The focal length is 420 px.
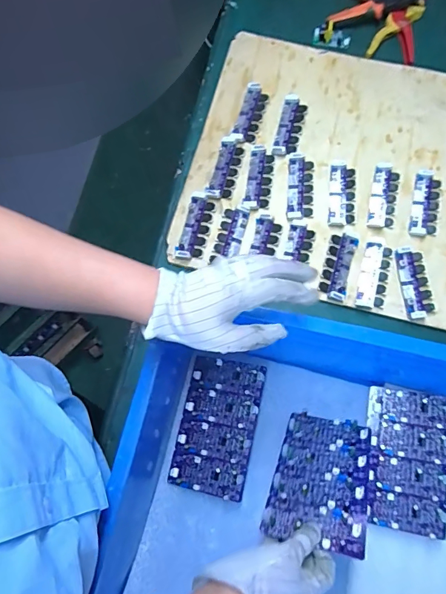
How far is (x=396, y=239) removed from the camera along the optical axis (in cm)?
72.1

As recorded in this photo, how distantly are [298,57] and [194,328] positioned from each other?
72.6 cm

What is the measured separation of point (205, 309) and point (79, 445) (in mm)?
179

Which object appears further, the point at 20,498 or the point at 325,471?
the point at 325,471

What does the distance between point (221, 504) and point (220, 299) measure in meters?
0.378

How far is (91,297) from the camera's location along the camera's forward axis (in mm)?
381

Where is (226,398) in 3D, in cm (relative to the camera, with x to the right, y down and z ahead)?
(0.6, 15.1, 61.5)

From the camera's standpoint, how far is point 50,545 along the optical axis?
0.278 meters

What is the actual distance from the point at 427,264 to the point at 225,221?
0.355 meters

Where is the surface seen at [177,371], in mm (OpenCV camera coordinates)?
(-68, 114, 635)

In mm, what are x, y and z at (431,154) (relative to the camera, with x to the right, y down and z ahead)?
(388, -264, 779)

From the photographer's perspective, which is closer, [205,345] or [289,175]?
[205,345]

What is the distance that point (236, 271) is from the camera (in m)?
0.385

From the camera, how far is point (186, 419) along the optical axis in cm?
61.9

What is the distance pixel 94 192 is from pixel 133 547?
4.709 feet

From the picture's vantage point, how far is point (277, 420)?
0.643 meters

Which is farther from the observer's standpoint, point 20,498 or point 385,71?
point 385,71

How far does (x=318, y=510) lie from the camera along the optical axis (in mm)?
468

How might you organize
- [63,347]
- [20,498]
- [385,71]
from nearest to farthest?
[20,498] < [385,71] < [63,347]

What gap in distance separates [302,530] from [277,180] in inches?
22.38

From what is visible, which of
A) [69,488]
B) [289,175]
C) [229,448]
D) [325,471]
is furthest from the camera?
[289,175]

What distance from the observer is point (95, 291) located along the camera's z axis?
0.377m

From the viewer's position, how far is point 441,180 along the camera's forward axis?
0.759 metres
